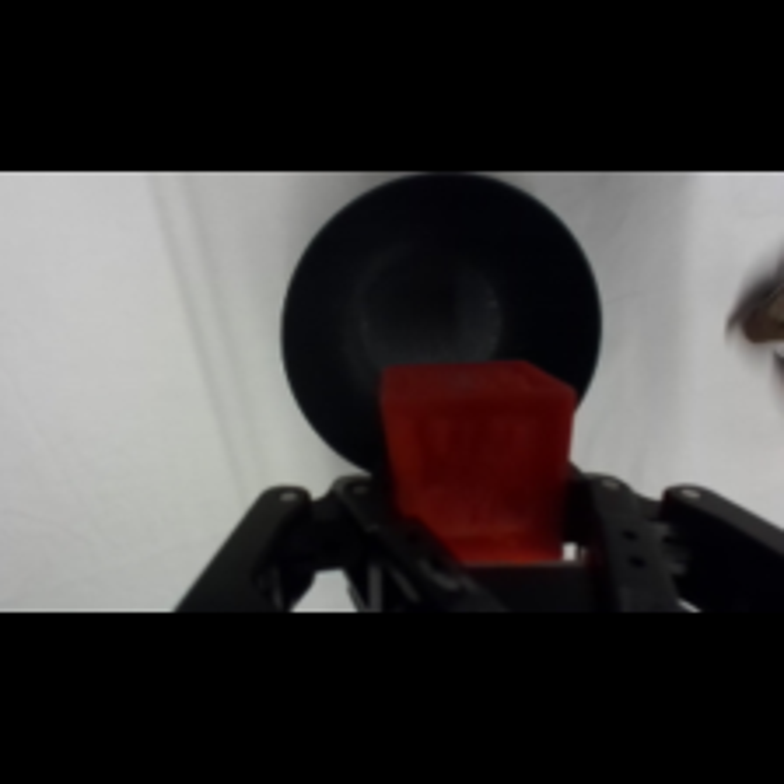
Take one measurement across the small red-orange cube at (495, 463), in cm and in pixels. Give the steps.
Actual span ≈ 5.3 cm
Edge pixels: (390, 463), (568, 463)
Apparent span = 568 - 390 = 178 px
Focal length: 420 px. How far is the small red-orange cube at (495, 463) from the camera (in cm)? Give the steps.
Depth = focal length * actual span / apparent span = 420 * 5.3 / 178 = 12.5 cm
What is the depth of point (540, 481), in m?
0.13
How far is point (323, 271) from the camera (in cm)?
23.7
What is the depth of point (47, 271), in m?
0.29
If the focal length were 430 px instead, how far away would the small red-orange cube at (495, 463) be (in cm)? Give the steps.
Depth = focal length * actual span / apparent span = 430 * 5.3 / 178 = 12.8 cm
